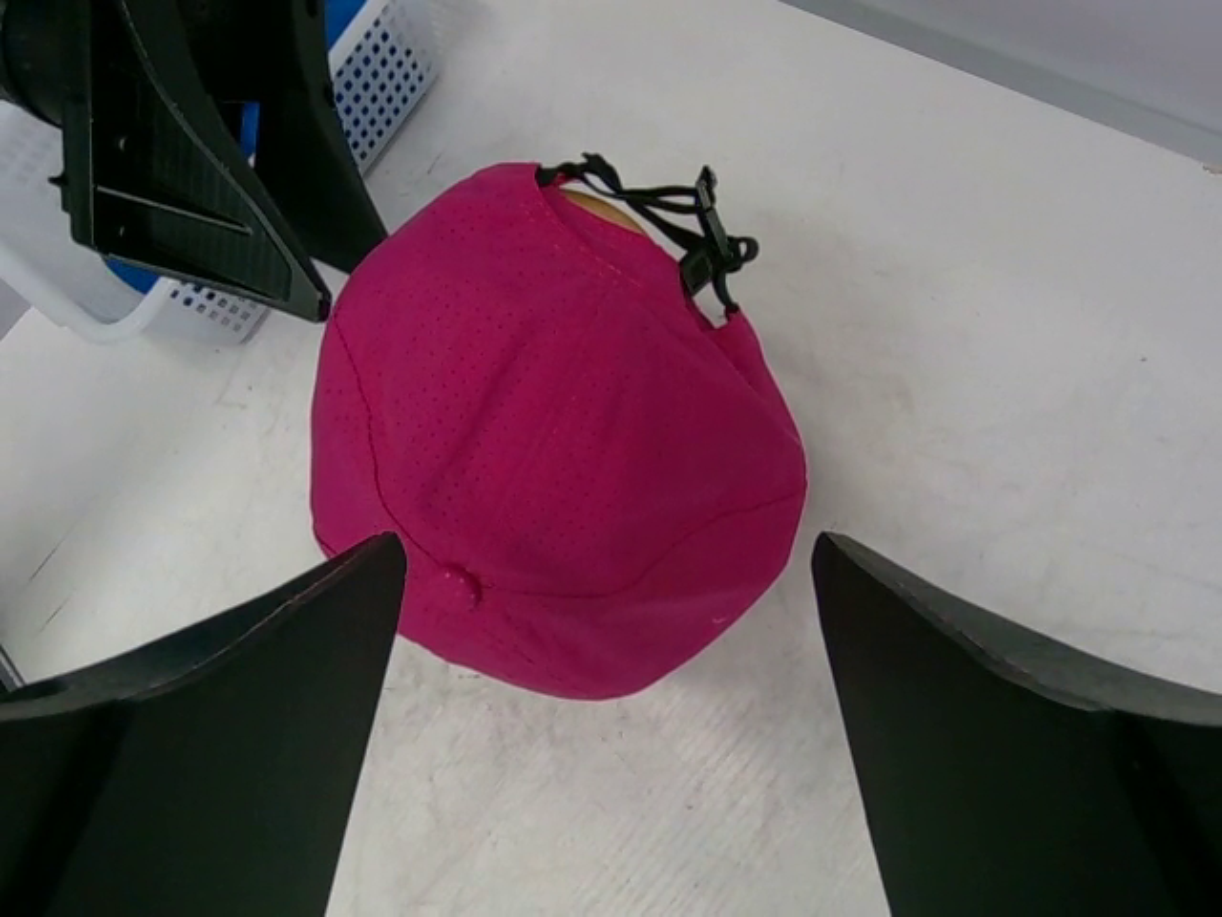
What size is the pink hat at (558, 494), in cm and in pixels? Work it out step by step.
Physical size ≈ 17.2 cm
Endpoints: (558, 170), (558, 694)
Apparent size = 694 - 170 = 524 px
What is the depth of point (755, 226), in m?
0.463
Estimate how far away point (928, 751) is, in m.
0.097
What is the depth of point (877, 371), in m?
0.417
